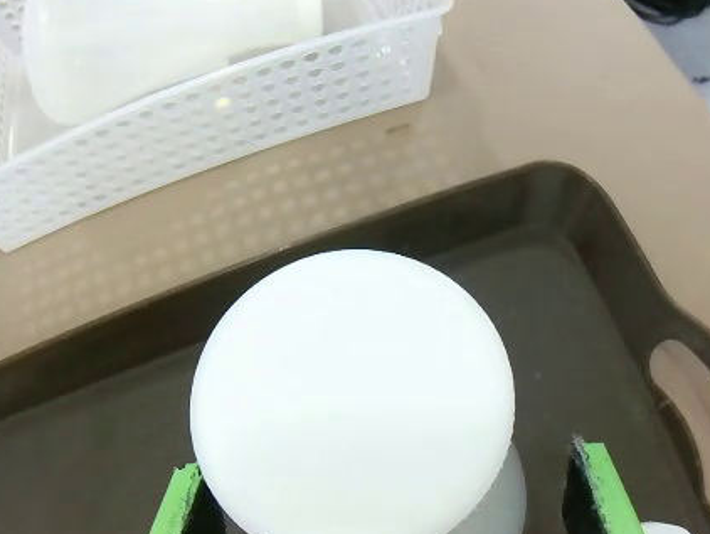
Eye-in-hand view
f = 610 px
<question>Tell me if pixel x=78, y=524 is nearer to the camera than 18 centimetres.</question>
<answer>No</answer>
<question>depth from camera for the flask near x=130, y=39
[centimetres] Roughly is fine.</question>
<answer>31</answer>
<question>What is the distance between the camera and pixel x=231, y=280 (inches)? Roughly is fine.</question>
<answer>11</answer>
